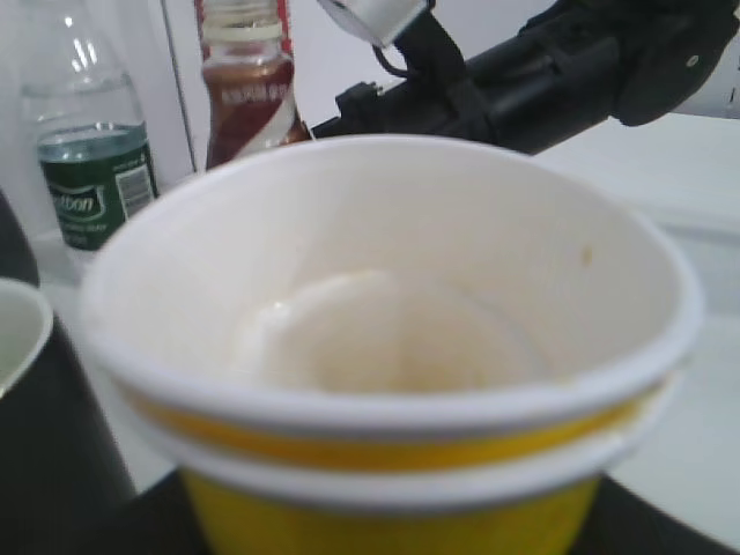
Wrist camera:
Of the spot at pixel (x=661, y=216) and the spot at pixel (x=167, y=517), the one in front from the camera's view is the spot at pixel (x=167, y=517).
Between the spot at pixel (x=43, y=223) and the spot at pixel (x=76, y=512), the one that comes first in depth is the spot at pixel (x=76, y=512).
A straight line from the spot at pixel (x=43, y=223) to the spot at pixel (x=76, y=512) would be 30.5cm long.
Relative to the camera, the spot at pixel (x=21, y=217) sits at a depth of 38.6cm.
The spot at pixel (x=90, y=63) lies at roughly 30.4cm from the camera.
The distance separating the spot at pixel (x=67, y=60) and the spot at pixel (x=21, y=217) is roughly 13.7cm.
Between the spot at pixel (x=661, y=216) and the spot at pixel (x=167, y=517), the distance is 38.9cm.
